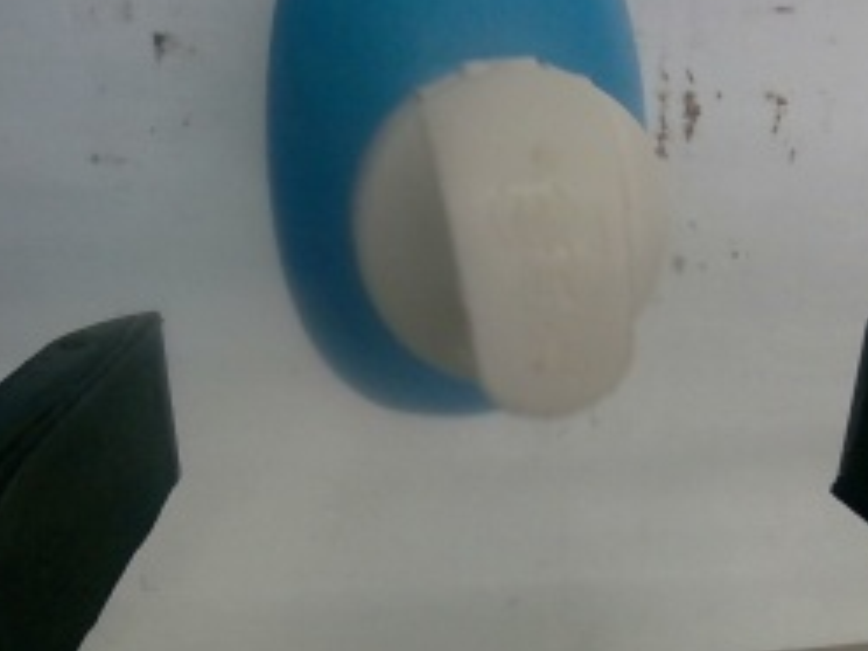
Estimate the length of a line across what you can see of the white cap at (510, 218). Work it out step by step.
Real size ≈ 3.1 cm
Opposite edges: (462, 377), (556, 73)
Size in the image = √((556 - 462)² + (377 - 73)²) = 318 px
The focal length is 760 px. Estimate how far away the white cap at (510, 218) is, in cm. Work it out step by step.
Depth = focal length × real size / size in the image = 760 × 3.1 / 318 = 7.4 cm
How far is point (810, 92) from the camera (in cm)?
27.5
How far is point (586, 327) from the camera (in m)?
0.070
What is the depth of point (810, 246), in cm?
29.2
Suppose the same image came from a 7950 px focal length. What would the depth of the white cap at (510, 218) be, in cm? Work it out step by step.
Depth = focal length × real size / size in the image = 7950 × 3.1 / 318 = 77.5 cm
